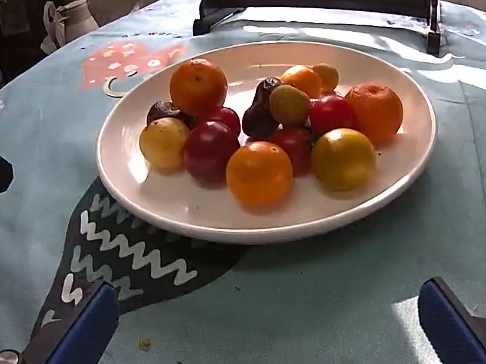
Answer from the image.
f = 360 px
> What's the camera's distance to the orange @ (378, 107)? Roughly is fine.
24cm
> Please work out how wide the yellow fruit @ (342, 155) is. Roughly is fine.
4cm
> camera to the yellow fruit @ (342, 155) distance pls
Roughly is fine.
21cm
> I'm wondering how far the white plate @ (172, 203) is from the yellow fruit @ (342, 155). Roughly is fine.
11cm
